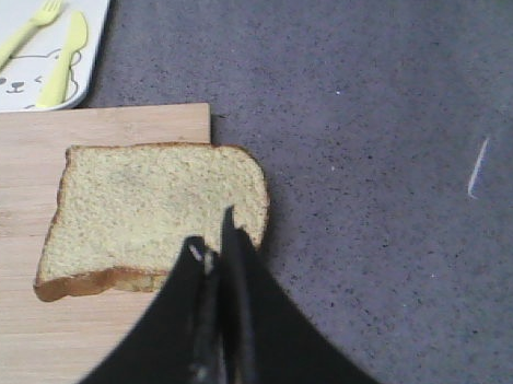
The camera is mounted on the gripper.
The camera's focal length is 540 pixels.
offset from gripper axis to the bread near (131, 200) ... 5.5 centimeters left, 10.1 centimeters down.
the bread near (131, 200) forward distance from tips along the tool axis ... 22.1 centimeters.
